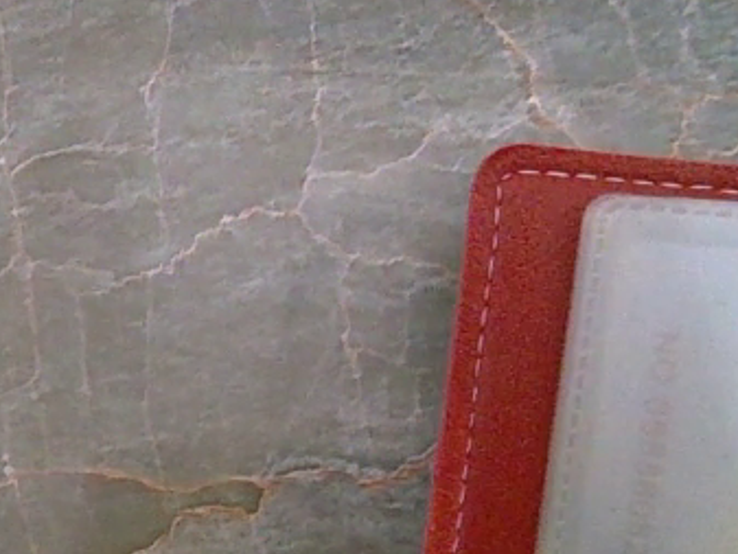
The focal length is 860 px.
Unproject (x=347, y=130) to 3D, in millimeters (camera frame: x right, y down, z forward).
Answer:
(-3, -19, 112)

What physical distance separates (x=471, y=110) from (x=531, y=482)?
0.05m

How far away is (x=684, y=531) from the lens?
98 millimetres

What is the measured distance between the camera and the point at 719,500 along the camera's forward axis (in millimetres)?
97

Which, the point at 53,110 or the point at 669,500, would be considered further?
the point at 53,110

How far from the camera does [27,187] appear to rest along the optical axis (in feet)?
0.39

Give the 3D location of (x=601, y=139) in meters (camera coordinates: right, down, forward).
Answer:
(0.027, -0.016, 0.108)

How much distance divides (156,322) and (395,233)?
34mm

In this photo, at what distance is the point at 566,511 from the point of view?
100 mm

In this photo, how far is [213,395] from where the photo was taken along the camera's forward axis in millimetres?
113

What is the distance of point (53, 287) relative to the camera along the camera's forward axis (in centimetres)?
11.7

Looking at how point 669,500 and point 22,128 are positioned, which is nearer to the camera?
point 669,500

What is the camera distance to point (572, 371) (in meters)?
0.10

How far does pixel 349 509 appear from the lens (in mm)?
110

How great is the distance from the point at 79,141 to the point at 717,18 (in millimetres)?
82

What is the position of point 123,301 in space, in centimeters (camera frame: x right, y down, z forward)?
(-3.4, 0.3, 11.5)

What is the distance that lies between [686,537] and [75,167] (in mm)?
89

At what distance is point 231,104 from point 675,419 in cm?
6.6

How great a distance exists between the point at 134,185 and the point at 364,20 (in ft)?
0.12

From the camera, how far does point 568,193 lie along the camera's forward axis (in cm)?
10.3
